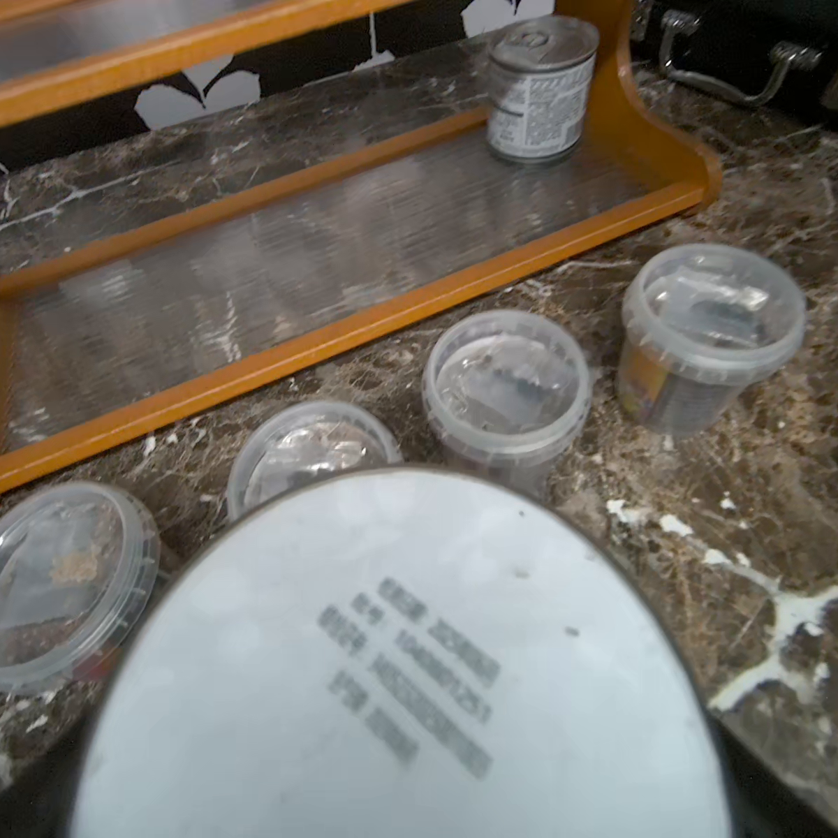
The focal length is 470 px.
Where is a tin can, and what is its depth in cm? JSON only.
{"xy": [542, 89], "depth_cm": 31.9}
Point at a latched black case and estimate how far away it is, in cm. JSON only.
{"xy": [832, 64], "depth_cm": 34.6}
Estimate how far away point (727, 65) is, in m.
0.40
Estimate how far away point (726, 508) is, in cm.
21.9
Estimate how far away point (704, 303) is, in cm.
21.0
